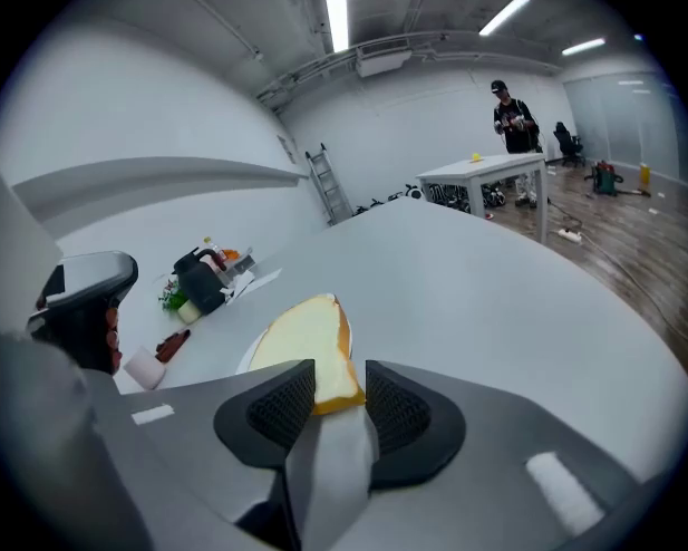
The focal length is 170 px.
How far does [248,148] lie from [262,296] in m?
1.497

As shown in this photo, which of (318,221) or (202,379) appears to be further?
(318,221)

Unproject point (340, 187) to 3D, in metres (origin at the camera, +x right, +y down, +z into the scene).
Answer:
(-0.056, -1.539, 2.778)

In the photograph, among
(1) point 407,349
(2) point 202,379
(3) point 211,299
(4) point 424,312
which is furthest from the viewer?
(3) point 211,299

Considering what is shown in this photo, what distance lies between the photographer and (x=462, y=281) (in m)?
0.164

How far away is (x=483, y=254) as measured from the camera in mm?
178

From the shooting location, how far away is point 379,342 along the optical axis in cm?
15.2

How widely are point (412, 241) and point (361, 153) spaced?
300.8 centimetres

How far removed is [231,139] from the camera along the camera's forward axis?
94.9cm

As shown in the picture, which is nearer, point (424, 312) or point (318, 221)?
point (424, 312)

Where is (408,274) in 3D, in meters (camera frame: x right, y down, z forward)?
(0.087, -0.001, 0.220)

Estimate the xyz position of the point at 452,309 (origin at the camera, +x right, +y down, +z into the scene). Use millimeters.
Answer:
(102, 32, 144)

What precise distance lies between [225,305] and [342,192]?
9.304ft

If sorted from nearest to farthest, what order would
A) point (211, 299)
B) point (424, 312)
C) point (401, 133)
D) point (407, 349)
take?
point (407, 349) < point (424, 312) < point (211, 299) < point (401, 133)

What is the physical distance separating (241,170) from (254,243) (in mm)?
660

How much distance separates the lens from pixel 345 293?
251 millimetres

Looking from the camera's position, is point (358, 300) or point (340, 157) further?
point (340, 157)

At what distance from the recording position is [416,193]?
2419 millimetres

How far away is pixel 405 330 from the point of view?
15.1 centimetres

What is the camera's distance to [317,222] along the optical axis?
2.513m

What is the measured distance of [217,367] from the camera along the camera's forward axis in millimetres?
219

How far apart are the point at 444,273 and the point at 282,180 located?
225.2cm

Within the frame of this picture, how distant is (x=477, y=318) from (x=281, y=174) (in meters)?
2.261
